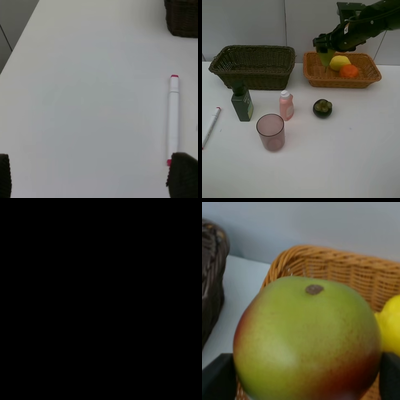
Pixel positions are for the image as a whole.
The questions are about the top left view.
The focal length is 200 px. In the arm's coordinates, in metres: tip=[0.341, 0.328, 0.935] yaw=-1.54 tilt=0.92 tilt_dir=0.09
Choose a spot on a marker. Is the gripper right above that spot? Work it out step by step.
Marker: pixel (173, 117)
Where the gripper would land: (90, 193)
Gap right in the picture ≈ 0.132 m
Gap up in the picture ≈ 0.105 m
Picture right, in the arm's axes = (cos(yaw), sin(yaw)) = (cos(-1.54), sin(-1.54)) = (0.031, -1.000)
Picture up, in the arm's axes = (-sin(yaw), cos(yaw)) = (1.000, 0.031)
Move = gap right × picture right + gap up × picture up = 0.132 × (0.031, -1.000) + 0.105 × (1.000, 0.031) = (0.109, -0.129) m
New position = tip + move = (0.341, 0.328) + (0.109, -0.129) = (0.450, 0.199) m
Distance to move = √(0.109² + (-0.129)²) = 0.169 m
Lined up (within 0.02 m)? 0.169 ≥ 0.02, so no
